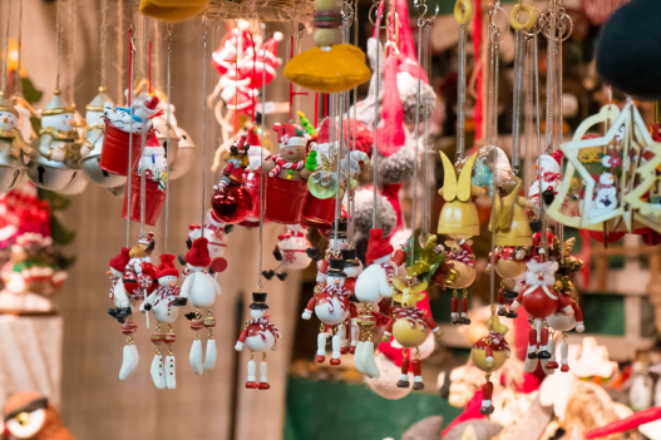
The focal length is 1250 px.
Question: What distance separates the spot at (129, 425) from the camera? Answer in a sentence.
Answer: The spot at (129, 425) has a depth from the camera of 1330 mm.

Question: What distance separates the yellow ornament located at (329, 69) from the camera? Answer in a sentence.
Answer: The yellow ornament located at (329, 69) has a depth from the camera of 705 mm.

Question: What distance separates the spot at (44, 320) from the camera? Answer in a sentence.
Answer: The spot at (44, 320) has a depth from the camera of 1250 mm.

